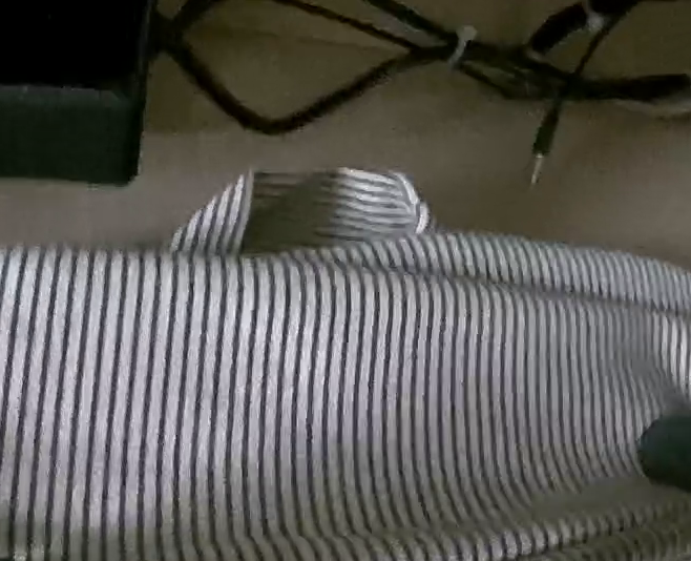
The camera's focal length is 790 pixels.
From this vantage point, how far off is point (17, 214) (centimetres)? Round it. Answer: 24 centimetres.
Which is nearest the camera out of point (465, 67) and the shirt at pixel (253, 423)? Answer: The shirt at pixel (253, 423).
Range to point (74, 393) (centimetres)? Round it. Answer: 16 centimetres.
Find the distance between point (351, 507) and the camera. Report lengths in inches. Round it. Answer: 7 inches.
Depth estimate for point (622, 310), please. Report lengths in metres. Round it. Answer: 0.24 metres.
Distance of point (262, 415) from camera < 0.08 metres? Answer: No.
